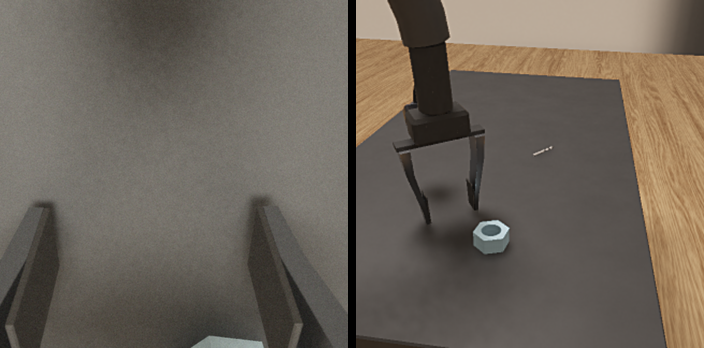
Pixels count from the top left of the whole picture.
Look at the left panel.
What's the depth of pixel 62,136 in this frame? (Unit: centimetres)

11.7cm.

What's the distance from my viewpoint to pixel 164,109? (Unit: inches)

4.6in.

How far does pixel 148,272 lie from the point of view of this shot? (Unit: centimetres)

14.8cm.

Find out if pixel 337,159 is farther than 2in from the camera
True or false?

True.

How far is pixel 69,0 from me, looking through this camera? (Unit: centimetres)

9.9cm.

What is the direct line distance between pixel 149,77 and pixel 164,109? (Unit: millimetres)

10mm.

